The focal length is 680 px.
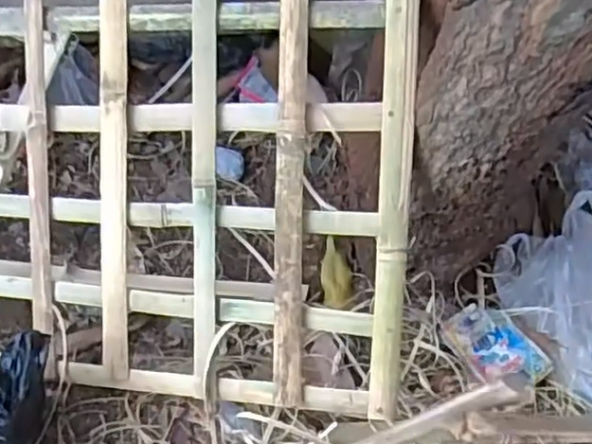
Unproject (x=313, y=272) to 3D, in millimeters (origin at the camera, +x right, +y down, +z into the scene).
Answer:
(25, 70, 929)

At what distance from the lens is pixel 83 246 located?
0.95 metres

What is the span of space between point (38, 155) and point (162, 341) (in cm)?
27.1

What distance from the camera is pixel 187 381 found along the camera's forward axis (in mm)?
749

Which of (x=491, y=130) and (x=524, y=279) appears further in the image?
(x=524, y=279)

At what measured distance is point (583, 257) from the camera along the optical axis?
88.1 cm

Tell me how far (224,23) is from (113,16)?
12.6 cm

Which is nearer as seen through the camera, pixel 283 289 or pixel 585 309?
pixel 283 289

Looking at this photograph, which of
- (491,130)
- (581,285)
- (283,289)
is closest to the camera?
(491,130)

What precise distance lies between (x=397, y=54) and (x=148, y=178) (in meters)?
0.47

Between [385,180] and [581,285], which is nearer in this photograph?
[385,180]

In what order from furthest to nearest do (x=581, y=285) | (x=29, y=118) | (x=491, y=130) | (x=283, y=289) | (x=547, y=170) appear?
(x=547, y=170) > (x=581, y=285) > (x=29, y=118) > (x=283, y=289) > (x=491, y=130)

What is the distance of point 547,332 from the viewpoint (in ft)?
2.90

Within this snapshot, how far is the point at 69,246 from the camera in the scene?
947 millimetres

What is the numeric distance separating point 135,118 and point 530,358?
561 millimetres

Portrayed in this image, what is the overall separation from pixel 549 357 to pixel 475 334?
0.10 metres

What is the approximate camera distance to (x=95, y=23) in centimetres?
78.1

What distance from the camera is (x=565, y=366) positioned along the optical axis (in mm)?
870

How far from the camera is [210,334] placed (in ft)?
2.43

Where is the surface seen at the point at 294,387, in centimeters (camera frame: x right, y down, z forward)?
(-0.2, 18.0, 72.4)

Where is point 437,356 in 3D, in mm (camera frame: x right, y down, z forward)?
(181, 173, 859)

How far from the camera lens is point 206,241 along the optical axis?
29.03 inches

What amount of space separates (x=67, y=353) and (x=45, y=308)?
67mm
